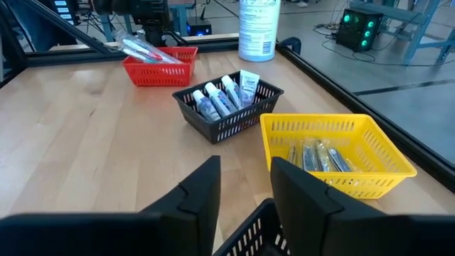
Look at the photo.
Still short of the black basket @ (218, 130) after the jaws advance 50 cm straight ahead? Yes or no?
No
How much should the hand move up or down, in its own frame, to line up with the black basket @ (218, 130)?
6.8 cm down
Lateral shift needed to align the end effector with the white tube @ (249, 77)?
2.9 cm right
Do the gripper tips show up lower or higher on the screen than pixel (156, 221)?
Higher
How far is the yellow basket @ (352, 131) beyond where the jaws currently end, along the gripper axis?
About 20.7 cm
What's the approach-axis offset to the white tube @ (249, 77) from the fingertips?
About 32.1 cm
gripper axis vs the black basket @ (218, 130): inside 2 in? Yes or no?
No
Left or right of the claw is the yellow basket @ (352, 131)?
Right
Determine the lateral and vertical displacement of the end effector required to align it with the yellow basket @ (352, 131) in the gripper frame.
16.9 cm right / 6.6 cm down
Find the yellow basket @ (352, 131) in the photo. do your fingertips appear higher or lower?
Lower
